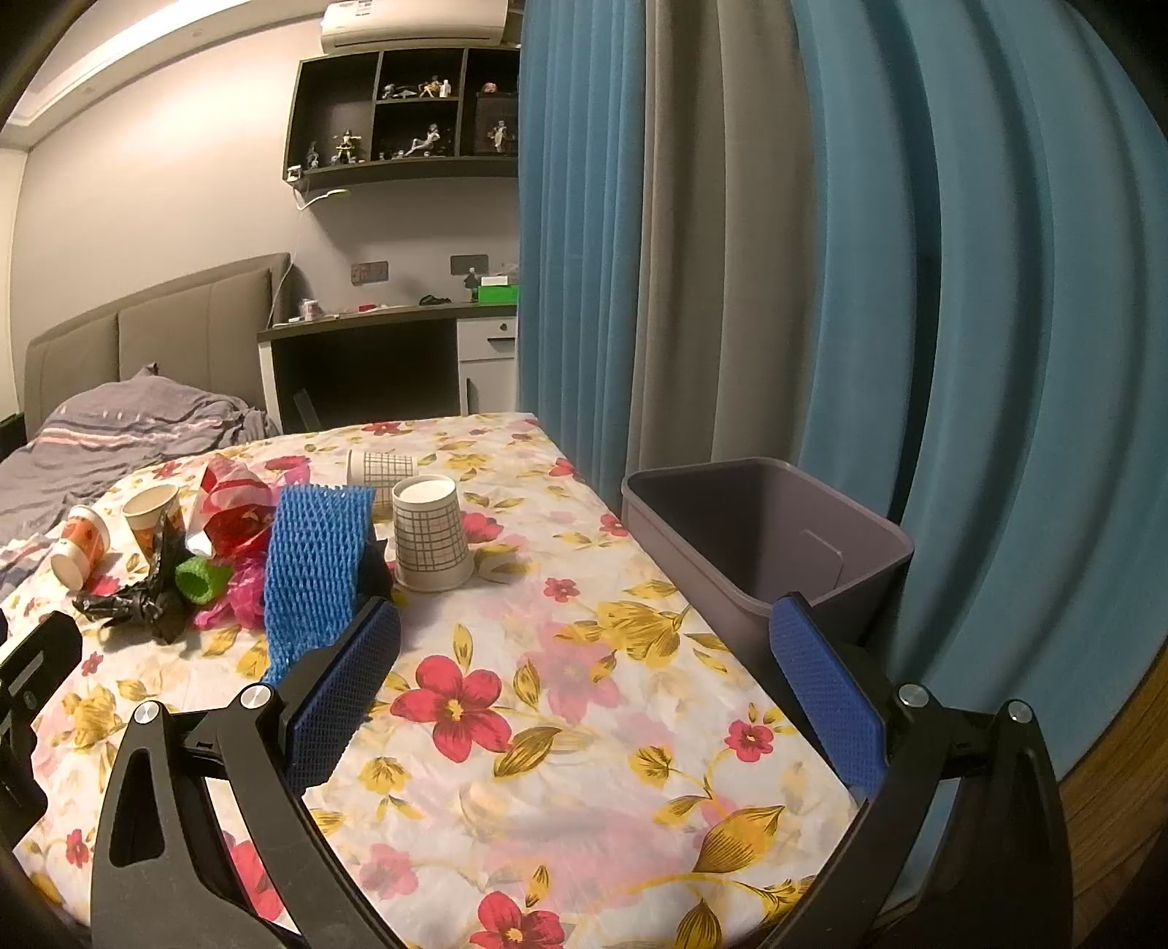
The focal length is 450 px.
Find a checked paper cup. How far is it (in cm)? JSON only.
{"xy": [431, 533], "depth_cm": 32.2}
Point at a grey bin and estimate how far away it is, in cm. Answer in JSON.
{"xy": [766, 541], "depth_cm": 52.6}
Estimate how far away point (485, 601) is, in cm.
32.6
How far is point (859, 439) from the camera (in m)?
0.398
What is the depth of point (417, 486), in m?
0.345
